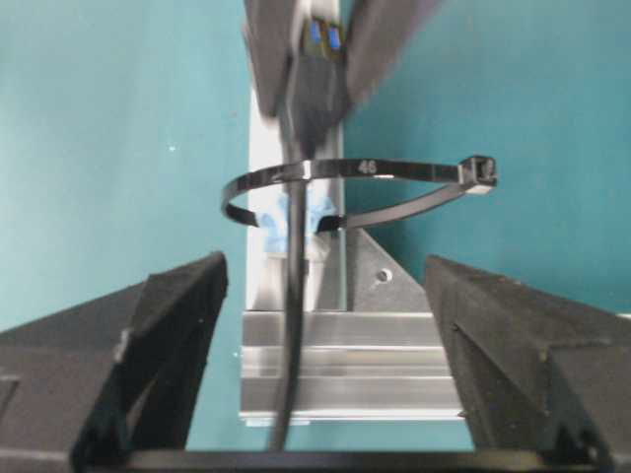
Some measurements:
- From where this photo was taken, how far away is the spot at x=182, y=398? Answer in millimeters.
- 129 millimeters.
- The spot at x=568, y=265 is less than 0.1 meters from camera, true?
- No.
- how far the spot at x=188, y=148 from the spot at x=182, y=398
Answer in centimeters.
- 12.5 centimeters.
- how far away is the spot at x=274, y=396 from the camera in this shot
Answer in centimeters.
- 18.0 centimeters.
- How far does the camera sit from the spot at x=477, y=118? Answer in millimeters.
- 245 millimeters.
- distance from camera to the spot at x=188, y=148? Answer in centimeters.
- 23.3 centimeters.
